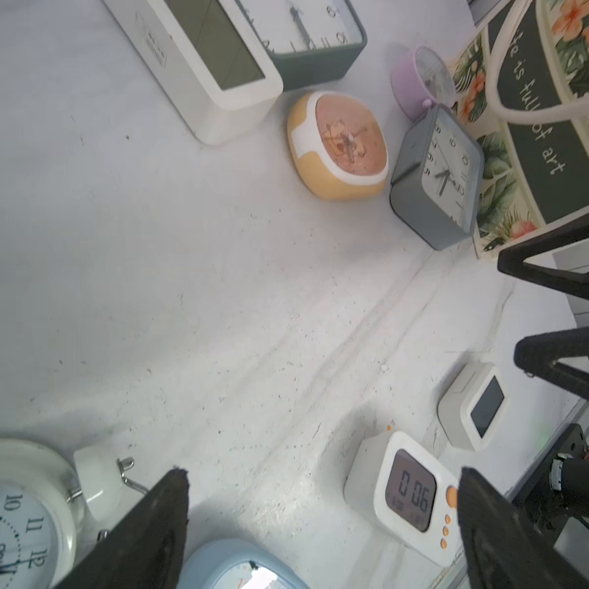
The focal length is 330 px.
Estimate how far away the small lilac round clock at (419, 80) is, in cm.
39.9
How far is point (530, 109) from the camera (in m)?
0.370
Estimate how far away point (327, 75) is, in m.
0.342
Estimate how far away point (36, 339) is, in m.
0.183
